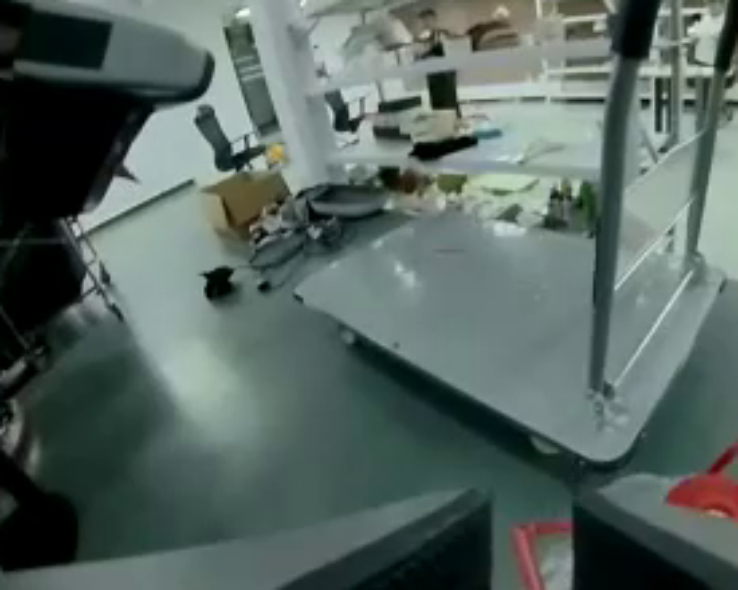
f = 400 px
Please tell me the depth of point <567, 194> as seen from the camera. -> 172 cm
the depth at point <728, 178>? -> 214 cm
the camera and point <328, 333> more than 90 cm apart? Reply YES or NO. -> YES
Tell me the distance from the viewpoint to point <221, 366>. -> 151 cm
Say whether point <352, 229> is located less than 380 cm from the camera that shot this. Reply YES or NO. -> YES
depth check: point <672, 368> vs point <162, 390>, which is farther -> Point <162, 390>
